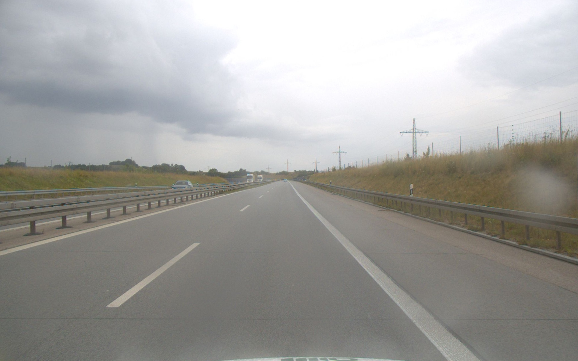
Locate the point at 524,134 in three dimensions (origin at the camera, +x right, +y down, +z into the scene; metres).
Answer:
(10.35, -1.84, 21.79)

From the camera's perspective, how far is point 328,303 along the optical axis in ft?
19.8

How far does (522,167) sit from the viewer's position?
1880 cm

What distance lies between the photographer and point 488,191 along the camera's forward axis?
62.5ft

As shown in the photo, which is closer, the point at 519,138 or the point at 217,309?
the point at 217,309

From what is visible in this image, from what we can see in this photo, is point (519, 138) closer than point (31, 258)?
No

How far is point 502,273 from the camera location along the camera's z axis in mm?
8095

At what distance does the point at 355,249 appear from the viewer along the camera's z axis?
10787 mm

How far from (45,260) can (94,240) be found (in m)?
3.01

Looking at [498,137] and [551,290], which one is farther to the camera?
[498,137]

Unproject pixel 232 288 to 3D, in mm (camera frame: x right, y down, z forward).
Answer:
(-880, 1508, 6954)

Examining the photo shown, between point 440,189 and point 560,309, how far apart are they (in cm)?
1907

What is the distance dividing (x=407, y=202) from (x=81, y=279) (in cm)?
1994

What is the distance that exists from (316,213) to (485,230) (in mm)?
9544

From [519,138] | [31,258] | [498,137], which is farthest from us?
[498,137]

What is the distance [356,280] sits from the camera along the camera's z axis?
24.4ft

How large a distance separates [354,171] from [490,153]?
45136mm

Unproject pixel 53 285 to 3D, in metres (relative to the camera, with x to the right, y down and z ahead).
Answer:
(-3.49, 1.50, 7.06)

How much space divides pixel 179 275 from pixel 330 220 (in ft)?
36.4

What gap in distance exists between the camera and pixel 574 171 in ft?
49.4

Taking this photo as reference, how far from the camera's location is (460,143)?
29.4 meters

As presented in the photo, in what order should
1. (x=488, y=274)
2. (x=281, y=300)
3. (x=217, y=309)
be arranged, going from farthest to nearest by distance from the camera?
(x=488, y=274)
(x=281, y=300)
(x=217, y=309)

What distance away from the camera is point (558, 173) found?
15.8 m
